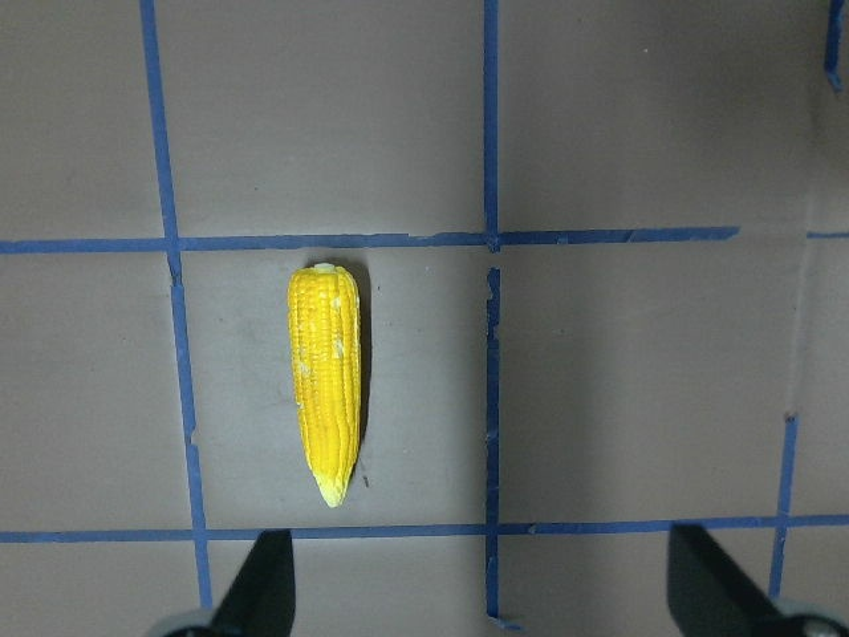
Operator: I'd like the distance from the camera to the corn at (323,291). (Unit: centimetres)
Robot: I'd estimate 41.8 centimetres.
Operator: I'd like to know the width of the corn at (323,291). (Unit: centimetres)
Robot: Roughly 4.7 centimetres.
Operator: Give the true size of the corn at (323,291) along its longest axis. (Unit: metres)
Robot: I'd guess 0.183 metres.
